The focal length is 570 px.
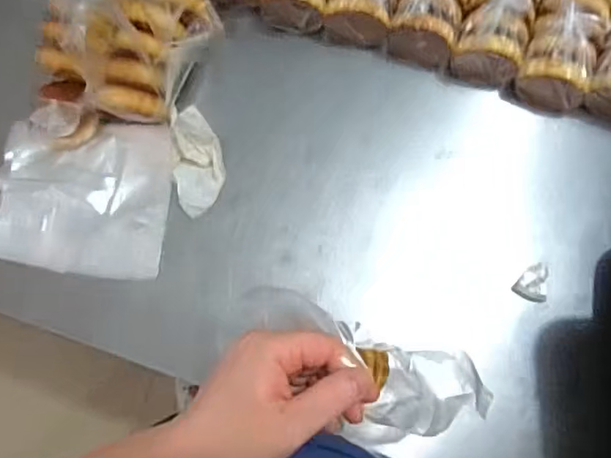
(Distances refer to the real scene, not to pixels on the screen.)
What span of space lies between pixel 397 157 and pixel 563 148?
19.1cm

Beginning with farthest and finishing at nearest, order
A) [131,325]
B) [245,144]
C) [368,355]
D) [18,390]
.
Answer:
[18,390] → [245,144] → [131,325] → [368,355]

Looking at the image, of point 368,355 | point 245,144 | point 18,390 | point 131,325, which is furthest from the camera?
point 18,390

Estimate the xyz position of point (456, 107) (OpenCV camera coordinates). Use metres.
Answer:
(0.181, -0.146, 0.672)

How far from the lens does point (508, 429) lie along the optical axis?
1.954 ft

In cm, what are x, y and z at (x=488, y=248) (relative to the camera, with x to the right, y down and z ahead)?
(20.7, 2.1, 64.4)

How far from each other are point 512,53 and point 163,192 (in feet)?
1.381

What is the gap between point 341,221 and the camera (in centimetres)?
65.1

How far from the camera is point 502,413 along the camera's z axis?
600 mm

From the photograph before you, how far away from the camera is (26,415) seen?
176.8cm

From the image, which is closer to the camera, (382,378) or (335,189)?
(382,378)

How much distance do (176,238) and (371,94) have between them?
11.35 inches

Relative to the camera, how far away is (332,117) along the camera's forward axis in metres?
0.687

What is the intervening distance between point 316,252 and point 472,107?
256 millimetres

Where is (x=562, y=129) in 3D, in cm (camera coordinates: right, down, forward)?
(30.3, -11.9, 66.0)

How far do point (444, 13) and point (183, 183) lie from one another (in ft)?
1.150

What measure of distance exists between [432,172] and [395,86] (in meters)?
0.117

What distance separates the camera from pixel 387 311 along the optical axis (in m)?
0.627

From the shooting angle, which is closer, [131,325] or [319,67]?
[131,325]

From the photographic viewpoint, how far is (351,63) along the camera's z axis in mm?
700

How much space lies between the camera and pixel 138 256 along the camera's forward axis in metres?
0.637

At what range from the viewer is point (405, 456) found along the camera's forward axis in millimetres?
599

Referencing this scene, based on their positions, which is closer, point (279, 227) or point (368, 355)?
point (368, 355)
